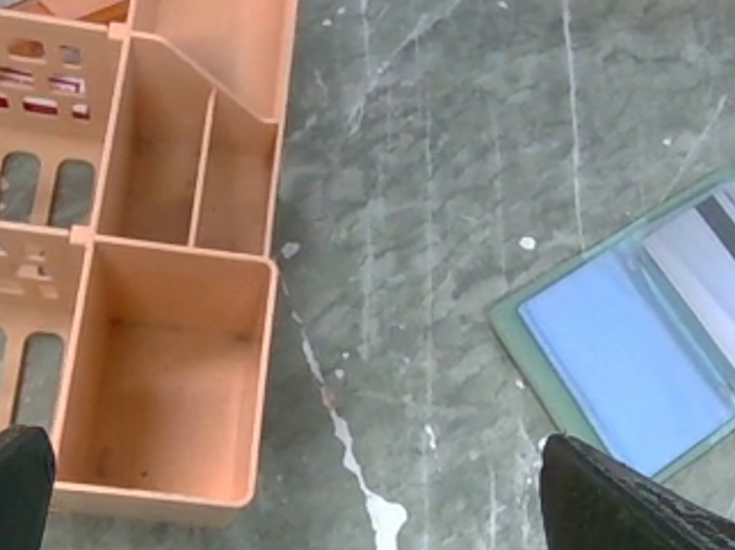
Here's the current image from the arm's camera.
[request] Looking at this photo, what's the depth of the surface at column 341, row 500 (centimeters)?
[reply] 36.7 cm.
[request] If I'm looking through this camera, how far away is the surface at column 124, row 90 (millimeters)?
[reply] 324 mm.
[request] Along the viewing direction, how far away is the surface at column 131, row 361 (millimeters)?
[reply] 364 mm.
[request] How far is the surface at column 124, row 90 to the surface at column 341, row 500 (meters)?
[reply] 0.184 m.
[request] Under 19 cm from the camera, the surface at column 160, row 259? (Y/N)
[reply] N.
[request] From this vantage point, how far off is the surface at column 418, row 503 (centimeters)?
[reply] 37.4 cm.
